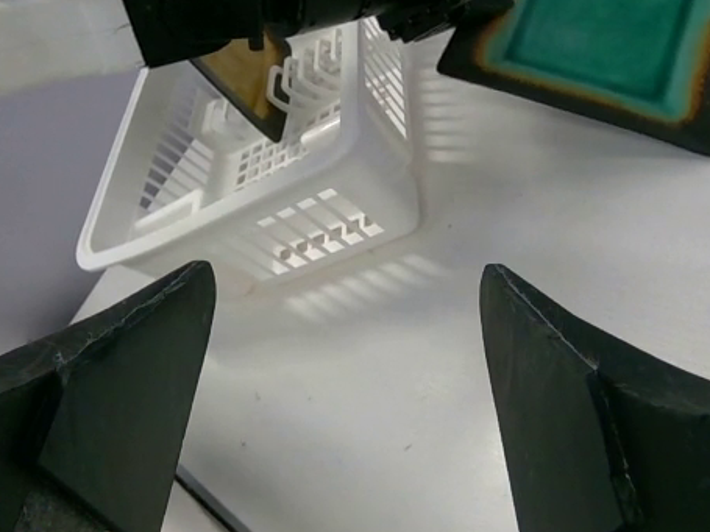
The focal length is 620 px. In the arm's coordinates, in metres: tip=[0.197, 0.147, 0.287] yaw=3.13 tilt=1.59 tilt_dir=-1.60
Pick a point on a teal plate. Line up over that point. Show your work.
Teal plate: pixel (626, 27)
Spot straight below the gripper: (656, 523)
Offset right in the picture ≈ 0.086 m, after correcting for the viewing angle (in raw pixels, the point is left of the landing spot)
Offset up in the picture ≈ 0.313 m
Picture right, in the arm's axes = (cos(yaw), sin(yaw)) = (cos(3.13), sin(3.13)) = (-1.000, 0.012)
Picture up, in the arm's axes = (-sin(yaw), cos(yaw)) = (-0.012, -1.000)
Move = offset right · picture right + offset up · picture up = 0.086 · (-1.000, 0.012) + 0.313 · (-0.012, -1.000) = (-0.090, -0.312) m
New position = tip + move = (0.197, 0.147) + (-0.090, -0.312) = (0.107, -0.165) m
Length of the move = √((-0.090)² + (-0.312)²) = 0.325 m
Lined up before moving (within 0.02 m)? 0.325 ≥ 0.02, so no
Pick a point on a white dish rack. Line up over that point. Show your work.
White dish rack: pixel (351, 202)
Spot straight below the gripper: (656, 523)
Offset right in the picture ≈ -0.133 m
Offset up in the picture ≈ 0.217 m
Picture right, in the arm's axes = (cos(yaw), sin(yaw)) = (cos(3.13), sin(3.13)) = (-1.000, 0.012)
Picture up, in the arm's axes = (-sin(yaw), cos(yaw)) = (-0.012, -1.000)
Move = offset right · picture right + offset up · picture up = -0.133 · (-1.000, 0.012) + 0.217 · (-0.012, -1.000) = (0.130, -0.219) m
New position = tip + move = (0.197, 0.147) + (0.130, -0.219) = (0.327, -0.072) m
Length of the move = √(0.130² + (-0.219)²) = 0.255 m
Lined up before moving (within 0.02 m)? 0.255 ≥ 0.02, so no
